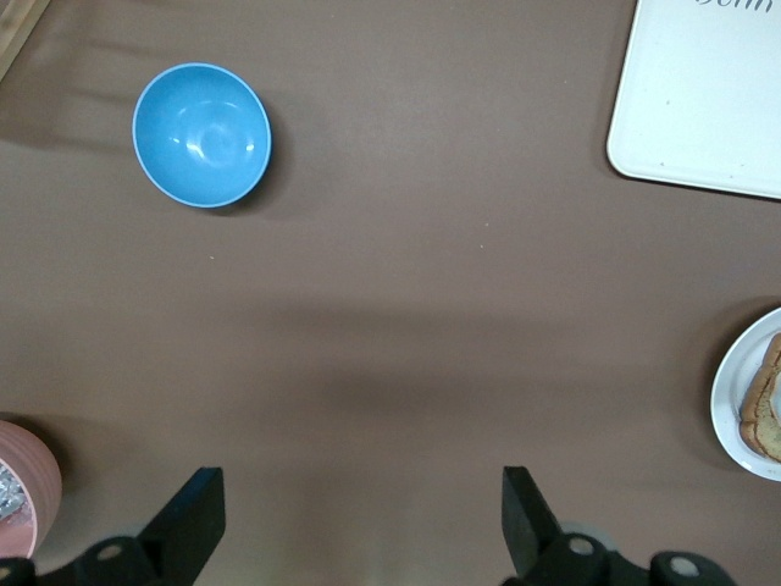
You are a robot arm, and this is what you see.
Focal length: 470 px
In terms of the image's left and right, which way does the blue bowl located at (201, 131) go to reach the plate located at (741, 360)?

right

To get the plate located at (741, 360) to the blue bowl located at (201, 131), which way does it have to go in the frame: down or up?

up

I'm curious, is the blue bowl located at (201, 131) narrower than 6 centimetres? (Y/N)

N

